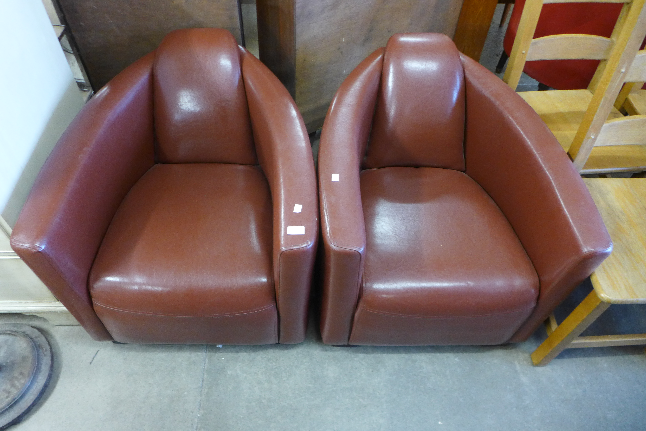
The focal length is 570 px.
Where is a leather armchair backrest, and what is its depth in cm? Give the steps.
Location: (419, 105)
Edge pixels: (413, 166), (427, 33)
Apparent span = √((427 − 413)² + (166 − 33)²) = 134 px
Real span ≈ 41.7 cm
Depth = focal length × real span ÷ apparent span = 570 × 41.7 ÷ 134 = 177.4 cm
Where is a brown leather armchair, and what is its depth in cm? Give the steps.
Location: (181, 201)
Edge pixels: (137, 341), (230, 36)
Apparent span = √((230 − 137)² + (341 − 36)²) = 319 px
Real span ≈ 91.0 cm
Depth = focal length × real span ÷ apparent span = 570 × 91.0 ÷ 319 = 162.6 cm
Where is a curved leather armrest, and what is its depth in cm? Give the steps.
Location: (344, 195)
Edge pixels: (331, 342), (360, 63)
Apparent span = √((360 − 331)² + (342 − 63)²) = 281 px
Real span ≈ 77.2 cm
Depth = focal length × real span ÷ apparent span = 570 × 77.2 ÷ 281 = 156.6 cm
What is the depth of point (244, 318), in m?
1.600
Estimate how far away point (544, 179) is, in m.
1.589
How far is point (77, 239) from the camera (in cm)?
150.3
